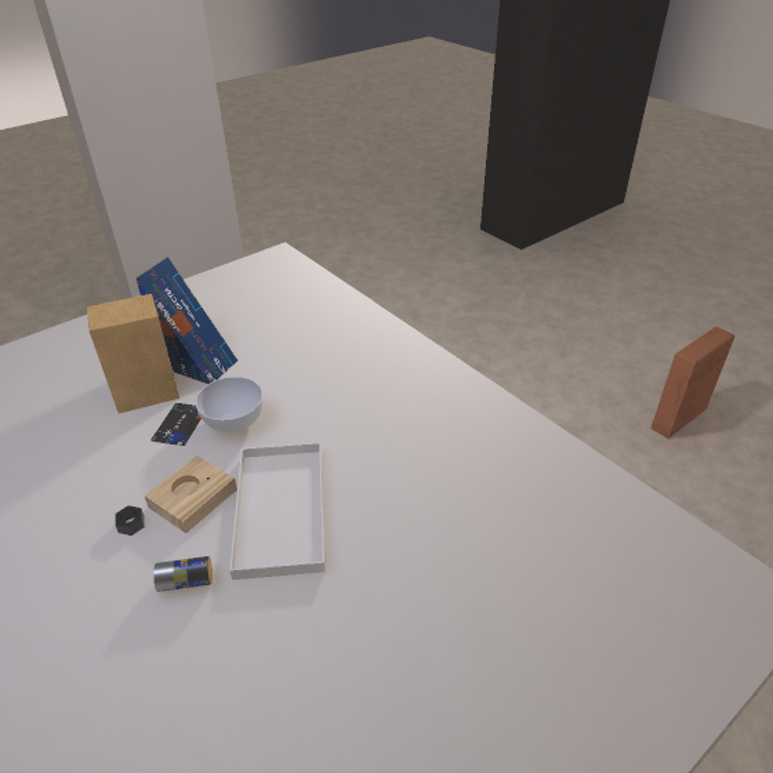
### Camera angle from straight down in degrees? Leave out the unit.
50

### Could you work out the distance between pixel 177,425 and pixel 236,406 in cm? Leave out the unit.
9

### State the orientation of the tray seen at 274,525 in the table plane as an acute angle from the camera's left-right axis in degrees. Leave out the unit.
85

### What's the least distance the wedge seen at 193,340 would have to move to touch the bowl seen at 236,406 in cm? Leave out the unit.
7

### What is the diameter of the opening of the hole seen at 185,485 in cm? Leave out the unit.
4

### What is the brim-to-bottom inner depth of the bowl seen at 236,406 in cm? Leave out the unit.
5

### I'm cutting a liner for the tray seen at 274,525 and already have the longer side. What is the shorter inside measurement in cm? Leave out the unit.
11

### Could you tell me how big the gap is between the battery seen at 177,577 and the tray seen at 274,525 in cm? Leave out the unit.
2

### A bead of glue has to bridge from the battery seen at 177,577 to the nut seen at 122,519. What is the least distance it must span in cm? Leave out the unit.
8

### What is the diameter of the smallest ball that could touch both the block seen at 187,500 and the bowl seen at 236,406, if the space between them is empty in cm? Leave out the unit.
5

